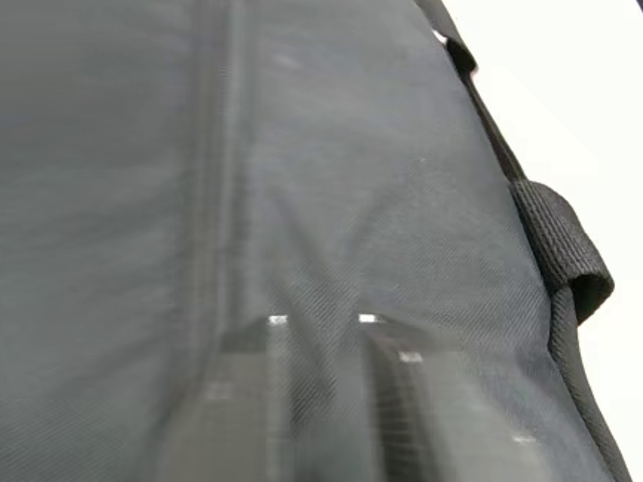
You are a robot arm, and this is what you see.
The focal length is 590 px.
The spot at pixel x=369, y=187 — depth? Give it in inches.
6.0 in
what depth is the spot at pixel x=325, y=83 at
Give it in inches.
7.0 in
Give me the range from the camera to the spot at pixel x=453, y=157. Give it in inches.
6.9 in
